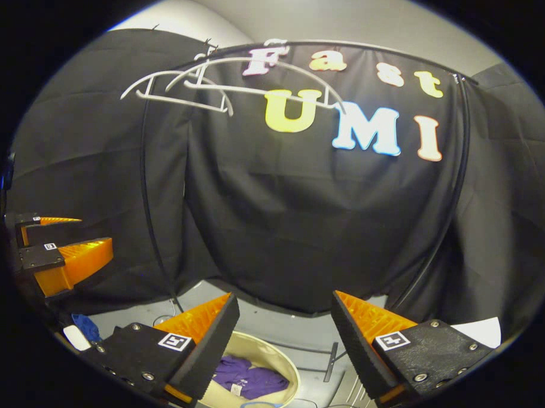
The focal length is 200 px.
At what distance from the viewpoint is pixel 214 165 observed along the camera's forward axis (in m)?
1.029

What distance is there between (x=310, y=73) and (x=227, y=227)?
113.9 cm

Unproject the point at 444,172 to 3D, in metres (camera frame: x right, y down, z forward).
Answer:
(0.904, -0.199, 0.699)

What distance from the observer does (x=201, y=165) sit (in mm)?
1056

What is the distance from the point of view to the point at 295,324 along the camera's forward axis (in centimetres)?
103.0

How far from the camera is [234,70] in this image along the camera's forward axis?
96.3 centimetres

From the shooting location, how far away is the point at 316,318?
106.1cm

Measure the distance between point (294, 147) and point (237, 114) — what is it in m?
0.423

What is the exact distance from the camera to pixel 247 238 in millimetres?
1000

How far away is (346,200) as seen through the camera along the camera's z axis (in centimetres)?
85.0

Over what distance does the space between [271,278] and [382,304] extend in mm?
859

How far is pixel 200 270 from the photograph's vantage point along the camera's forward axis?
3.603 feet

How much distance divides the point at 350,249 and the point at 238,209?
2.078 feet

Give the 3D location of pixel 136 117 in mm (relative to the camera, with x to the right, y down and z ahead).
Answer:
(-716, -509, 710)

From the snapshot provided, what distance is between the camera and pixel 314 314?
1084mm

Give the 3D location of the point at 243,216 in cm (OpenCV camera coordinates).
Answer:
(-15.1, 7.4, 99.3)

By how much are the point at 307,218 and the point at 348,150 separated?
0.425 meters

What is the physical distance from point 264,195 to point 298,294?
70.3cm
